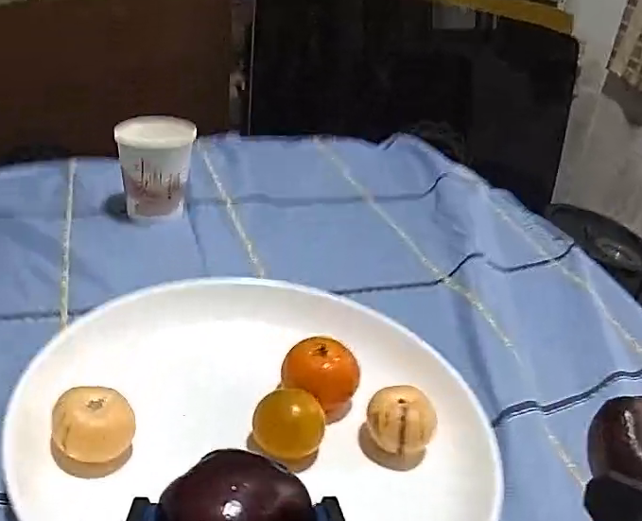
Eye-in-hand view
Input: i need the depth for point (63, 287)
In cm, please.
Output: ~41.6 cm
Input: distance camera point (379, 457)
In cm, please.
Output: ~31.0 cm
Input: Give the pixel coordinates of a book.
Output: Not found
Input: Point to the paper cup, then give the depth in cm.
Output: (154, 167), 48.9 cm
